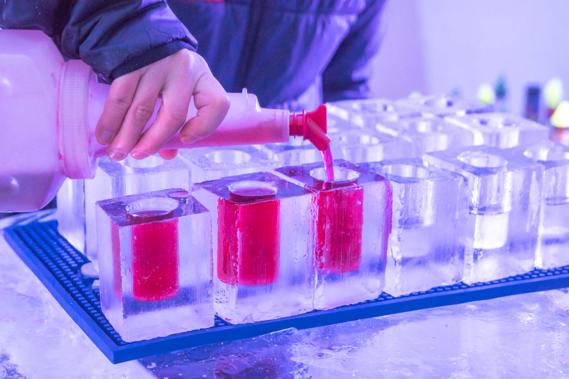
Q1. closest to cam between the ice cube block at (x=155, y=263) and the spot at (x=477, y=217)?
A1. The ice cube block at (x=155, y=263).

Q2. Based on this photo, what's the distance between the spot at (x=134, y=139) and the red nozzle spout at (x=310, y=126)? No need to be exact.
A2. 140 millimetres.

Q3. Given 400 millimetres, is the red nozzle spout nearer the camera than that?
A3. No.

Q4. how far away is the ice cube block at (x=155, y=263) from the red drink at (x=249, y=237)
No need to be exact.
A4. 71 millimetres.

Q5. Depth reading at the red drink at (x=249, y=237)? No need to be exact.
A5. 749 millimetres.

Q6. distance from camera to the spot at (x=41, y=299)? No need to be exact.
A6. 830 millimetres.

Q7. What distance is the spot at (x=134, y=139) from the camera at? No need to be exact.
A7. 750 millimetres.

